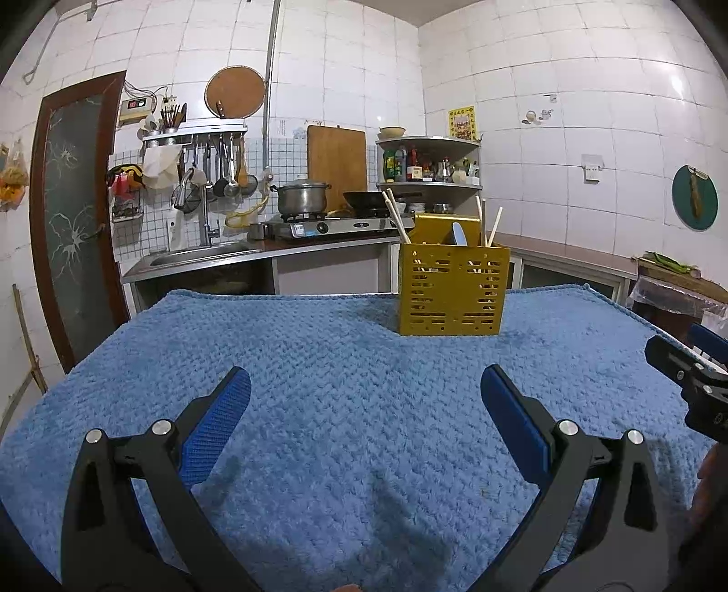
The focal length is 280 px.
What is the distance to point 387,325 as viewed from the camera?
0.42 metres

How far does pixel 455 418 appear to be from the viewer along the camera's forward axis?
22.8 centimetres

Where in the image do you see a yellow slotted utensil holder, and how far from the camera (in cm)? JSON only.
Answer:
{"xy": [452, 290], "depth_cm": 36.6}

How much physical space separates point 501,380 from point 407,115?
2.35 m

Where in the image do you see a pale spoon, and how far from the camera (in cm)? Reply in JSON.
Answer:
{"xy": [458, 234], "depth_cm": 40.2}

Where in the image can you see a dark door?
(75, 227)

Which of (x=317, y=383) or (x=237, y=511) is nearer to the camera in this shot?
(x=237, y=511)

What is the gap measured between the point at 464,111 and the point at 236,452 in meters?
2.30

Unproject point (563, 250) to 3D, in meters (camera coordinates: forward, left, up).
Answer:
(1.127, -0.991, 0.197)

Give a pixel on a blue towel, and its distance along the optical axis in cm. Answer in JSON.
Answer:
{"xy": [345, 391], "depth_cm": 26.9}

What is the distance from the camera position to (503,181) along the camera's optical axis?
5.375ft

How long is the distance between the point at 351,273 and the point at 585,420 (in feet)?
4.00

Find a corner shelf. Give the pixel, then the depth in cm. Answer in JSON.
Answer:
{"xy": [427, 164], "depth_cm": 184.9}

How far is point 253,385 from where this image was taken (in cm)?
27.0

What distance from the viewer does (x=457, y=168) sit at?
5.708 ft

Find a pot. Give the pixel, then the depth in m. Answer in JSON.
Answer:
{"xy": [302, 200], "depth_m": 1.255}

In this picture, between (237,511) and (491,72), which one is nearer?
(237,511)

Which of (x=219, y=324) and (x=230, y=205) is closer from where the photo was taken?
(x=219, y=324)

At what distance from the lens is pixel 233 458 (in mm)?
176

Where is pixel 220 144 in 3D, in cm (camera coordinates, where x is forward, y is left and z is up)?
(120.7, 76.0, 77.6)

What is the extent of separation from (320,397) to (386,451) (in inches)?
3.59

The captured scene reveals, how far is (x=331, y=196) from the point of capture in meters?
1.72

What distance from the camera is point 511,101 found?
138.6 cm
